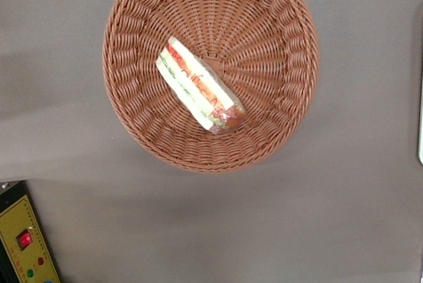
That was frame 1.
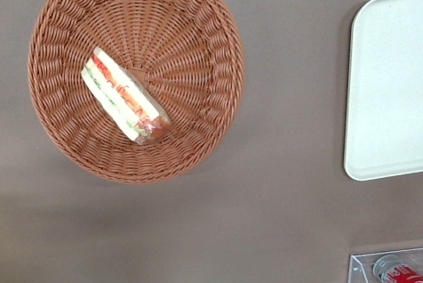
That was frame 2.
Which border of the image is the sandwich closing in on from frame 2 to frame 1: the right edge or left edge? right edge
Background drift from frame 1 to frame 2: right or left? left
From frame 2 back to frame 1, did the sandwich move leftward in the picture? no
